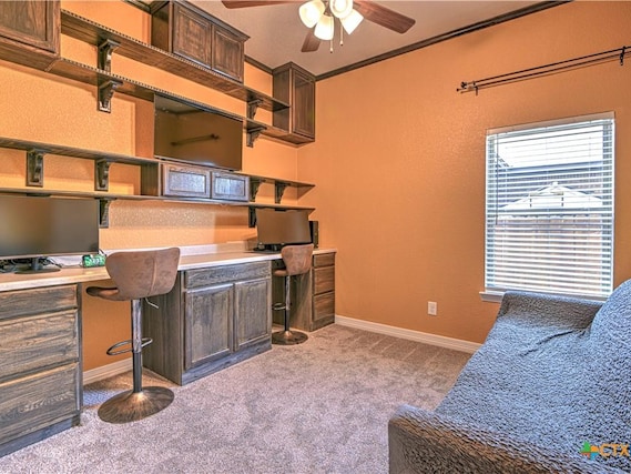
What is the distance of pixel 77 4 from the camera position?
7.60 feet

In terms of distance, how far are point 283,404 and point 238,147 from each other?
2318 mm

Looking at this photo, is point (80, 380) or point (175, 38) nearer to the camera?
point (80, 380)

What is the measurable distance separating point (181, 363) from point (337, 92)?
3.25 meters

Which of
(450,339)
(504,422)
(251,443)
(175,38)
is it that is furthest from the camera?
(450,339)

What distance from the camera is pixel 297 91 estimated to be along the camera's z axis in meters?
3.82

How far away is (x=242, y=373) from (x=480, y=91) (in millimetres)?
3159

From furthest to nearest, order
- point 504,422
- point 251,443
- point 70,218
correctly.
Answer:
point 70,218 → point 251,443 → point 504,422

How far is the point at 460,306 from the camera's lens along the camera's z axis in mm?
3040

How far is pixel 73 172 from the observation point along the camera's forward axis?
7.77ft

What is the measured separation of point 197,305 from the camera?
8.17 feet

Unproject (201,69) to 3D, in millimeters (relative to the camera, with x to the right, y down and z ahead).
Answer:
(-979, -1437, 2821)

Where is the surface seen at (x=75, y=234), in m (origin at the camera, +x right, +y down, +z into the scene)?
(-1.60, -0.02, 2.21)

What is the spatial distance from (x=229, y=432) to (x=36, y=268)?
5.11 feet

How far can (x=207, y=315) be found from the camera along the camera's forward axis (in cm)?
256

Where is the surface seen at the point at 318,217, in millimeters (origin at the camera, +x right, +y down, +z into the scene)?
(43, -249, 4074)

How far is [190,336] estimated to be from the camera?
7.98 ft

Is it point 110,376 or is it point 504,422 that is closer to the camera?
point 504,422

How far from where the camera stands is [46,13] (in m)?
1.99

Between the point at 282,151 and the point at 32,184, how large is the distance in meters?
2.49

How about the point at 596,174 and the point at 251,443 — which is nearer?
the point at 251,443

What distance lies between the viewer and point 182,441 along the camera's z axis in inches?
70.2

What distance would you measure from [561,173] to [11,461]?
12.9ft
